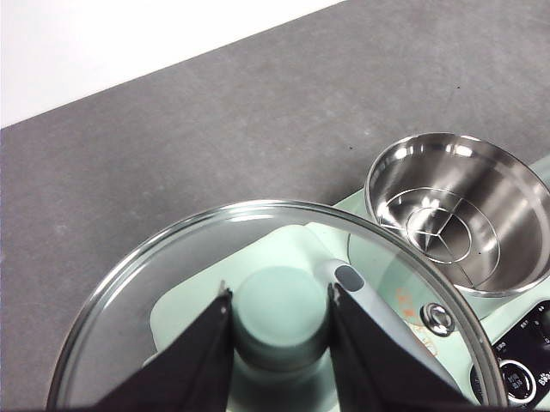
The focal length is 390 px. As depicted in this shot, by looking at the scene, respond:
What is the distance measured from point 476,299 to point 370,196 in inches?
4.22

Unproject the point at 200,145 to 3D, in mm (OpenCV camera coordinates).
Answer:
(-109, -83, 528)

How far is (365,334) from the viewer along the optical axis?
90 mm

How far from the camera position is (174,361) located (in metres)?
0.081

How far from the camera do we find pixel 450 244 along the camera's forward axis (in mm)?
394

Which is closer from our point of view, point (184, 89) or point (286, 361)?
point (286, 361)

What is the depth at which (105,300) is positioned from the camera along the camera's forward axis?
154 mm

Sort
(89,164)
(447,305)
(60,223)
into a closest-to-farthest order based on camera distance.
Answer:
(447,305)
(60,223)
(89,164)

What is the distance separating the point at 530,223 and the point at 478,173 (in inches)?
2.43

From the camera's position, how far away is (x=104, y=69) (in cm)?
55.7

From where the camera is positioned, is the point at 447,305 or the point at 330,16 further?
the point at 330,16

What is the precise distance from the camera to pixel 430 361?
134 millimetres

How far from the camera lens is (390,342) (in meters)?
0.086

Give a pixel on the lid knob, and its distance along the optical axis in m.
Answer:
(281, 312), 0.104 m

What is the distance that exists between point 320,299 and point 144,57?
0.575 meters

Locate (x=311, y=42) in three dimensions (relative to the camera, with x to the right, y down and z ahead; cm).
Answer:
(5.1, -27.9, 66.4)

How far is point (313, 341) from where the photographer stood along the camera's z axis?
100mm

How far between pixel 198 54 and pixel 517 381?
59.9 cm
